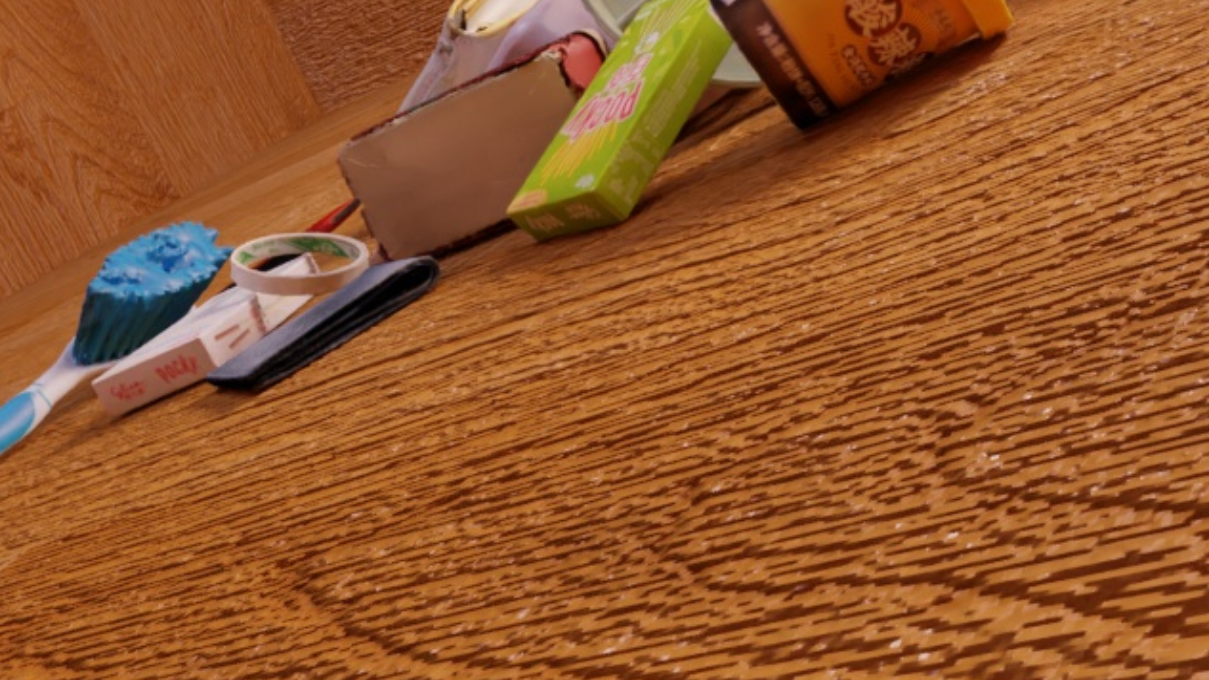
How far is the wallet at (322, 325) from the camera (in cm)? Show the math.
Edges: (218, 388), (432, 257)
Physical span: about 13.6 cm
Apparent span = sqrt((432 - 218)^2 + (388 - 257)^2) = 251 px
Focal length: about 1750 px
Distance from the camera = focal length * physical span / apparent span = 1750 * 13.6 / 251 = 94.8 cm
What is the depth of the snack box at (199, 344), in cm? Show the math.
Edges: (111, 416), (281, 297)
Physical span: about 13.0 cm
Apparent span = sqrt((281 - 111)^2 + (416 - 297)^2) = 208 px
Distance from the camera = focal length * physical span / apparent span = 1750 * 13.0 / 208 = 109.4 cm
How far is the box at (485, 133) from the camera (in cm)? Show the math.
Edges: (340, 174), (602, 55)
Physical span: about 16.5 cm
Apparent span = sqrt((602 - 340)^2 + (174 - 55)^2) = 288 px
Distance from the camera = focal length * physical span / apparent span = 1750 * 16.5 / 288 = 100.3 cm
